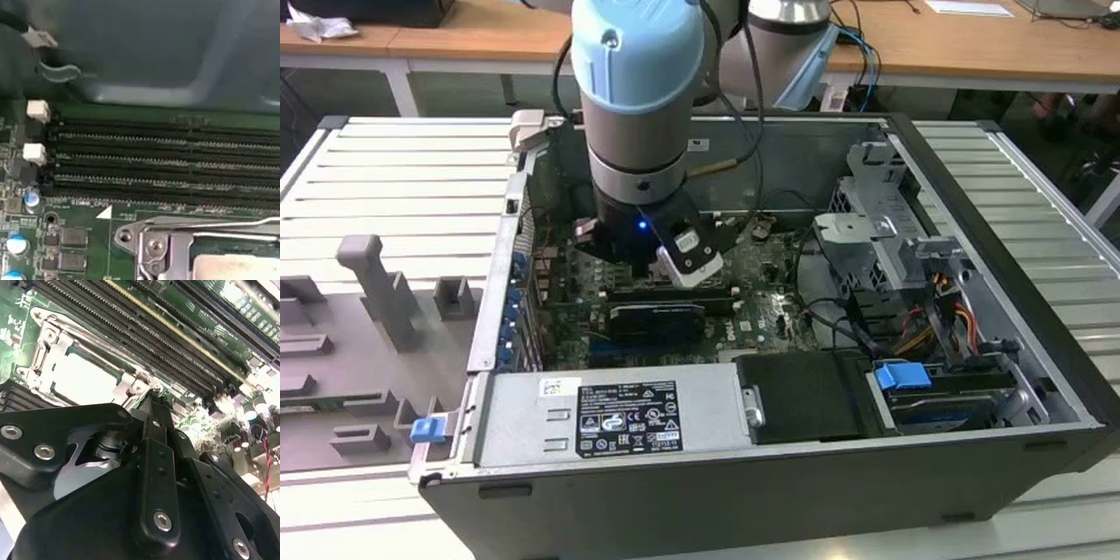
Prompt: dist the surface at x=51, y=138 to the surface at x=96, y=42? No need to be exact. Write numbers in words.
Response: two inches

Prompt: Estimate the distance that separates the surface at x=195, y=217 and the surface at x=141, y=213. No need to be exact. Write numbers in words.
Response: one inch

Prompt: What is the depth value of the surface at x=4, y=272? No need to be exact. Write numbers in words.
Response: seven inches

